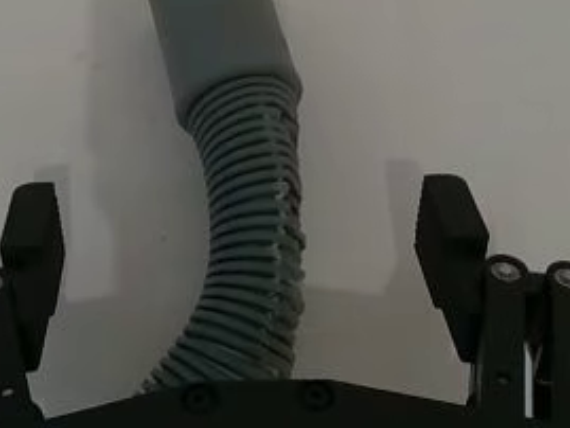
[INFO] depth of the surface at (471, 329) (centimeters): 15.6
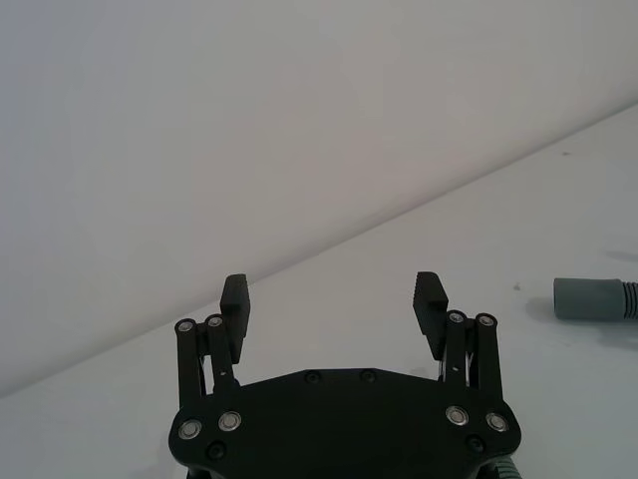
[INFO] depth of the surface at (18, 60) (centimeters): 25.5
